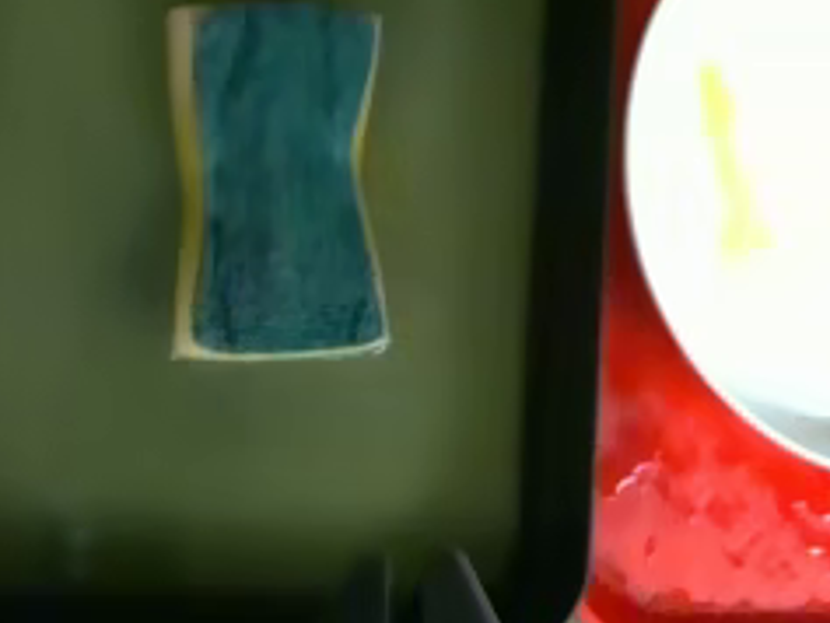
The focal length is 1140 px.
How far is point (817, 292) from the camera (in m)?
0.35
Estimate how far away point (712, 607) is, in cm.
33.7
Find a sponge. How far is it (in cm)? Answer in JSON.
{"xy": [278, 299], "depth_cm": 28.7}
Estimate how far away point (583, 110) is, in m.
0.32
